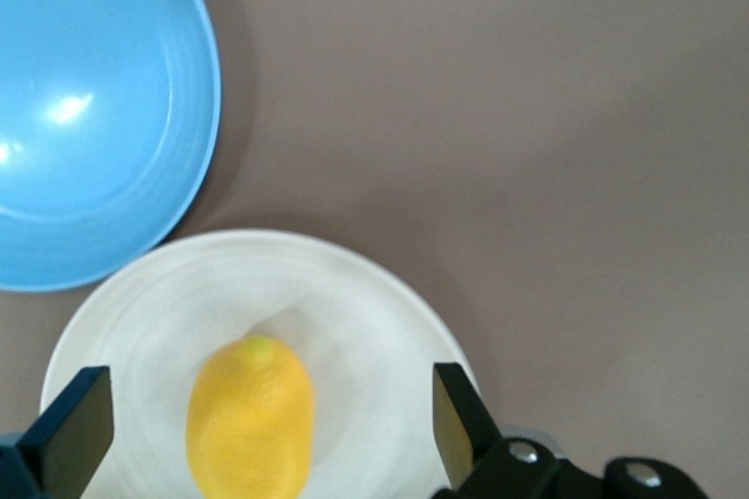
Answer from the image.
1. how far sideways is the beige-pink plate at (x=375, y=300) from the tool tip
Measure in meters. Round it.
0.05 meters to the right, roughly.
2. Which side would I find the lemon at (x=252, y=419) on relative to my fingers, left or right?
Left, that's it.
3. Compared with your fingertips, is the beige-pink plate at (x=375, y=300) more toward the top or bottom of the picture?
The beige-pink plate at (x=375, y=300) is nearer the top of the picture than the fingertips.
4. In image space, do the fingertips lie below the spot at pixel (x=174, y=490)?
No.
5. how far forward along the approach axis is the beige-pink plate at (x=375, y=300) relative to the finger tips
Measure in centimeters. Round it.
The beige-pink plate at (x=375, y=300): 10 centimeters.
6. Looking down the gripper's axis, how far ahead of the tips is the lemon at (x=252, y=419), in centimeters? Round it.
That'd be 7 centimeters.
